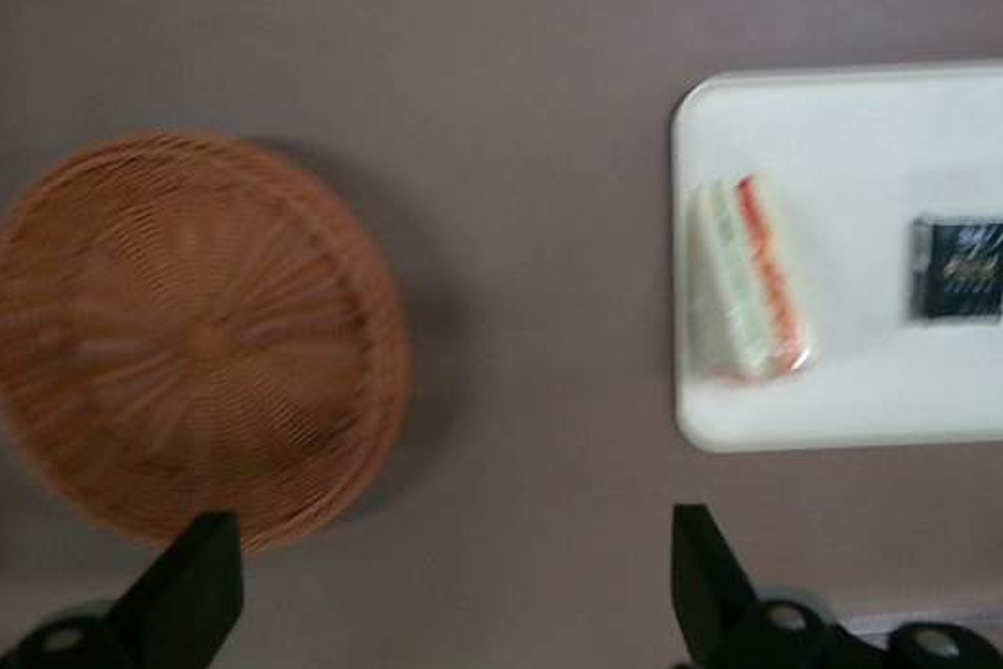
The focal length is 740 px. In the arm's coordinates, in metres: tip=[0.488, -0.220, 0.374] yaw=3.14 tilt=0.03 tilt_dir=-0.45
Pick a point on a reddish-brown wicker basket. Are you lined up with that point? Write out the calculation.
Reddish-brown wicker basket: at (184, 341)
Spot straight below the gripper: (544, 265)
Gap right in the image ≈ -0.259 m
Gap up in the image ≈ -0.050 m
Image right, in the arm's axes = (cos(yaw), sin(yaw)) = (cos(3.14), sin(3.14)) = (-1.000, 0.002)
Image up, in the arm's axes = (-sin(yaw), cos(yaw)) = (-0.002, -1.000)
Move = gap right × image right + gap up × image up = -0.259 × (-1.000, 0.002) + (-0.050) × (-0.002, -1.000) = (0.259, 0.049) m
Target = tip + move = (0.488, -0.220) + (0.259, 0.049) = (0.747, -0.171) m
Distance to move = √(0.259² + 0.049²) = 0.264 m
Lined up (within 0.02 m)? 0.264 ≥ 0.02, so no
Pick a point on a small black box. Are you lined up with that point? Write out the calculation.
Small black box: at (960, 268)
Spot straight below the gripper: (544, 265)
Gap right in the image ≈ 0.282 m
Gap up in the image ≈ -0.001 m
Image right, in the arm's axes = (cos(yaw), sin(yaw)) = (cos(3.14), sin(3.14)) = (-1.000, 0.002)
Image up, in the arm's axes = (-sin(yaw), cos(yaw)) = (-0.002, -1.000)
Move = gap right × image right + gap up × image up = 0.282 × (-1.000, 0.002) + (-0.001) × (-0.002, -1.000) = (-0.282, 0.002) m
Target = tip + move = (0.488, -0.220) + (-0.282, 0.002) = (0.206, -0.218) m
Distance to move = √((-0.282)² + 0.002²) = 0.282 m
Lined up (within 0.02 m)? 0.282 ≥ 0.02, so no
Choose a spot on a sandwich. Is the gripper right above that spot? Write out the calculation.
Sandwich: at (753, 280)
Spot straight below the gripper: (544, 265)
Gap right in the image ≈ 0.139 m
Gap up in the image ≈ -0.005 m
Image right, in the arm's axes = (cos(yaw), sin(yaw)) = (cos(3.14), sin(3.14)) = (-1.000, 0.002)
Image up, in the arm's axes = (-sin(yaw), cos(yaw)) = (-0.002, -1.000)
Move = gap right × image right + gap up × image up = 0.139 × (-1.000, 0.002) + (-0.005) × (-0.002, -1.000) = (-0.139, 0.005) m
Target = tip + move = (0.488, -0.220) + (-0.139, 0.005) = (0.349, -0.215) m
Distance to move = √((-0.139)² + 0.005²) = 0.139 m
Lined up (within 0.02 m)? 0.139 ≥ 0.02, so no
